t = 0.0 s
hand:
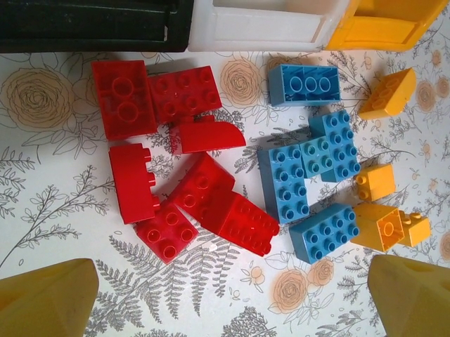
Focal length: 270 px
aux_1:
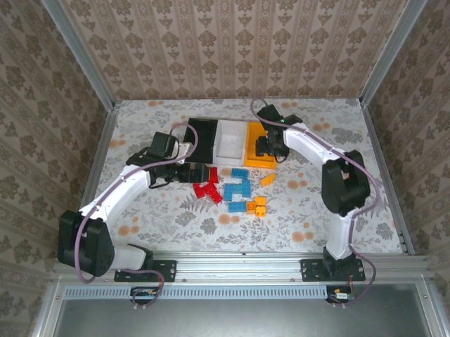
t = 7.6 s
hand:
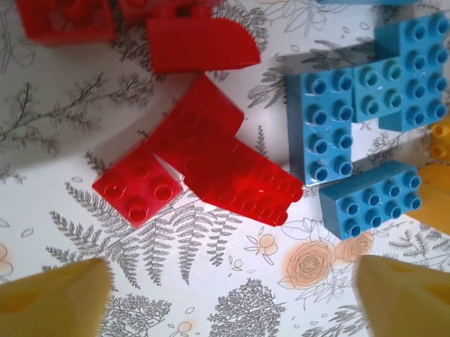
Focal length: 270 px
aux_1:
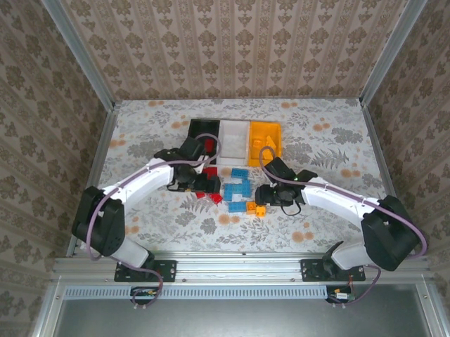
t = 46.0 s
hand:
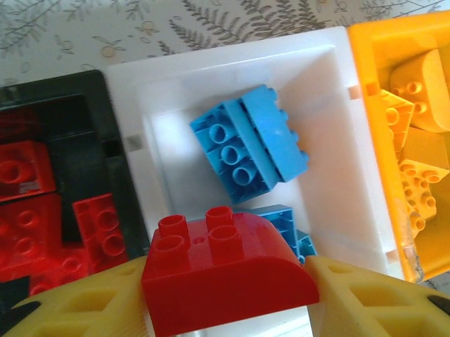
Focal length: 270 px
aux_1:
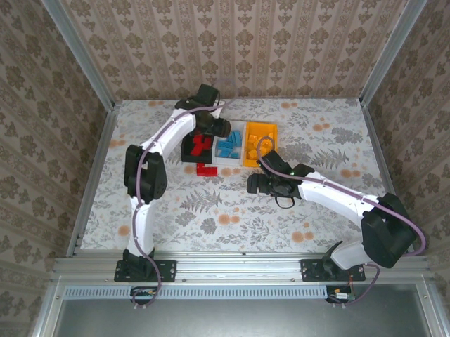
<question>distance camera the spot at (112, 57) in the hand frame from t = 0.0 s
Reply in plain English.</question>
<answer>18.9 cm from the camera.</answer>
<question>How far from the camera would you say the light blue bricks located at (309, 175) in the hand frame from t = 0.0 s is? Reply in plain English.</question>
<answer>I'd say 24.0 cm.</answer>
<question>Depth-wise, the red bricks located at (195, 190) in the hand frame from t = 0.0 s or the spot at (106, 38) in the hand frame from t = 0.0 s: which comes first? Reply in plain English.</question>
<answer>The spot at (106, 38) in the hand frame from t = 0.0 s is the nearer one.</answer>
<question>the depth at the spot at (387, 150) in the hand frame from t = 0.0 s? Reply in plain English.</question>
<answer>31.2 cm or so.</answer>
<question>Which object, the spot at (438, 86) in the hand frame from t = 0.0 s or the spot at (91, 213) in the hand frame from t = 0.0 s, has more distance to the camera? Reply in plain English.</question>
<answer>Looks like the spot at (438, 86) in the hand frame from t = 0.0 s.</answer>
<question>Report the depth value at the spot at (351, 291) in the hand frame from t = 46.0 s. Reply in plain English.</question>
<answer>Roughly 6.9 cm from the viewpoint.</answer>
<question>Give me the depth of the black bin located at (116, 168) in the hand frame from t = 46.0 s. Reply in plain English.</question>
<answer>The depth is 11.8 cm.</answer>
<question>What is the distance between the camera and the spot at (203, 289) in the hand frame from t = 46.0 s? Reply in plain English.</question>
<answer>Somewhere near 7.2 cm.</answer>
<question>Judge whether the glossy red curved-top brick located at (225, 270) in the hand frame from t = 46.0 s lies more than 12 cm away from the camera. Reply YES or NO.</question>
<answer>NO</answer>
